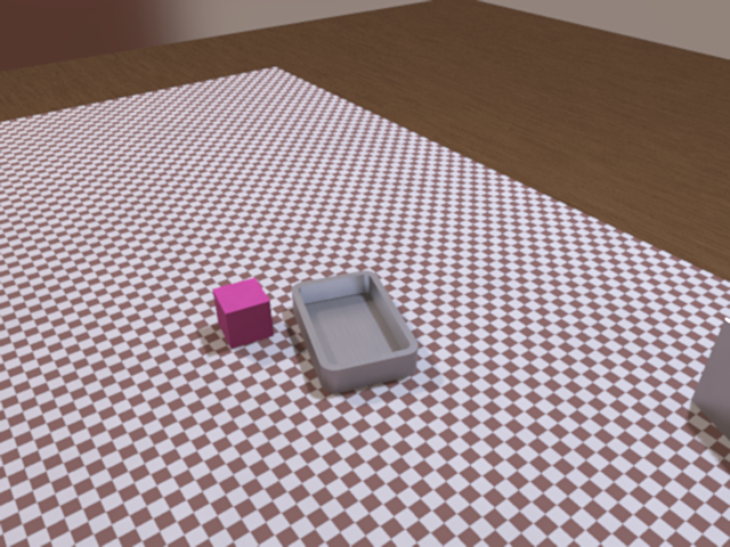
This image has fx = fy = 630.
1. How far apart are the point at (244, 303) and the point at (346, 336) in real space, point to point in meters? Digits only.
0.079
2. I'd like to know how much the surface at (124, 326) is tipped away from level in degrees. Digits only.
0
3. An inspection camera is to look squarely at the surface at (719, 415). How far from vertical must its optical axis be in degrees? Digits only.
90
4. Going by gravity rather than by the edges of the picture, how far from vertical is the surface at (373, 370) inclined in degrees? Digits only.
0
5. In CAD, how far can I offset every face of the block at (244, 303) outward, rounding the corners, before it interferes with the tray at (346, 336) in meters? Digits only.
0.020
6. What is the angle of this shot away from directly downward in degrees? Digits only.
55
